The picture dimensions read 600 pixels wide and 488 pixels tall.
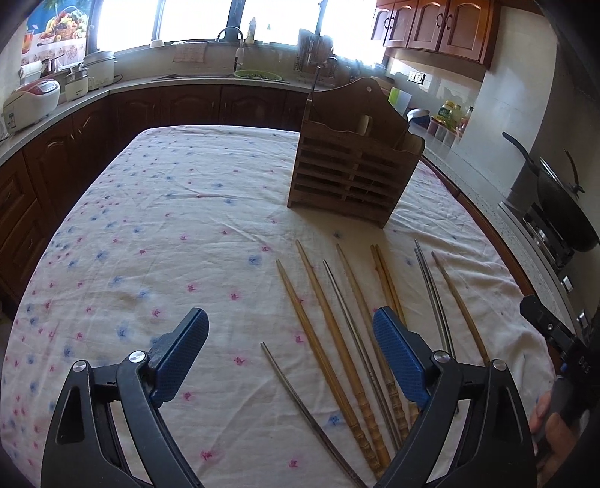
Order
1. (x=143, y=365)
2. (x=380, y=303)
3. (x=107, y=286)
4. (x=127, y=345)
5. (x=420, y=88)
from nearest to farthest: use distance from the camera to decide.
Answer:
(x=143, y=365) → (x=127, y=345) → (x=107, y=286) → (x=380, y=303) → (x=420, y=88)

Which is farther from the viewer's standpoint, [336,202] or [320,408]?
[336,202]

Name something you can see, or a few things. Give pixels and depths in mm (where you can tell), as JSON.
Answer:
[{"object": "wooden utensil holder", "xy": [352, 169], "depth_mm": 257}, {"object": "chopsticks", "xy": [336, 332], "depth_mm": 186}, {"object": "flowered cloth", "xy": [157, 225], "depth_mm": 232}, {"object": "sink", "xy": [255, 75], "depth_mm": 1140}, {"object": "rice cooker", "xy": [32, 99]}, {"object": "wok", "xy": [562, 210]}]

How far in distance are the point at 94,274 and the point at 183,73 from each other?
1.764 m

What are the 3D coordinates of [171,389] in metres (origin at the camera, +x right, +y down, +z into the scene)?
(-0.042, 0.051, 0.064)

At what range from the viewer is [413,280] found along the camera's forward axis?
0.248m

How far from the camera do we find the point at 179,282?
0.189m

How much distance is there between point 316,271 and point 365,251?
7.6 cm

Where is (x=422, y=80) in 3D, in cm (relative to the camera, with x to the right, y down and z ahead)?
(93.9, -116.3, 110.7)

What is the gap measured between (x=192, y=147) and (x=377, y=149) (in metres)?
0.332

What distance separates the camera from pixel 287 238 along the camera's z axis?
0.257 metres

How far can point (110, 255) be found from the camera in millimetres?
189

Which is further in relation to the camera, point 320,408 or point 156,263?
point 156,263

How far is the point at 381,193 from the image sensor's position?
0.899 feet

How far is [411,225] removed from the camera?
333 mm

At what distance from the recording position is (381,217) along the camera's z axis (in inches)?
11.81

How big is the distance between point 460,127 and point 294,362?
1302mm

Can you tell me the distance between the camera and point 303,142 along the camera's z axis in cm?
24.2
